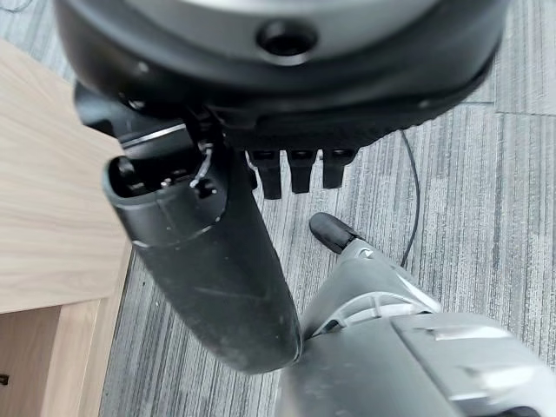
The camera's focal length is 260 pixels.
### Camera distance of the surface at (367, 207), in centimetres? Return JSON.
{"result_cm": 61.5}

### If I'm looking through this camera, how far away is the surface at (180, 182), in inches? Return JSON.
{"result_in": 2.7}

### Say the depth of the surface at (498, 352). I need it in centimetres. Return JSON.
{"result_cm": 14.9}

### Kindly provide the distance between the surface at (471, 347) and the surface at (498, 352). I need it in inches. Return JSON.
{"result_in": 0.5}

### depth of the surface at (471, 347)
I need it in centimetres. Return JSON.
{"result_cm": 15.3}

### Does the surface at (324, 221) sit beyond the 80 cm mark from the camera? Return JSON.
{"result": false}

